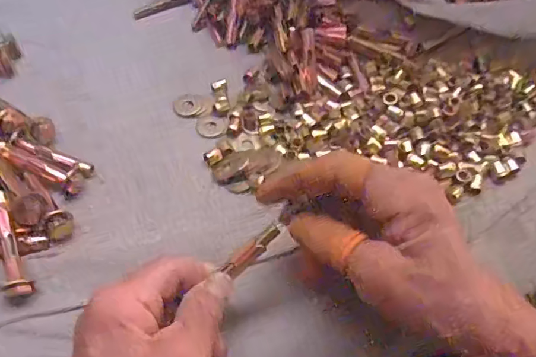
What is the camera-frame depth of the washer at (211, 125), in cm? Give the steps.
Edges: (195, 126), (228, 126)
Physical span across the line of sight ≈ 2.4 cm
Span in the image = 228 - 195 = 33 px
Focal length ≈ 460 px
Depth = focal length · physical span / span in the image = 460 · 2.4 / 33 = 33.5 cm
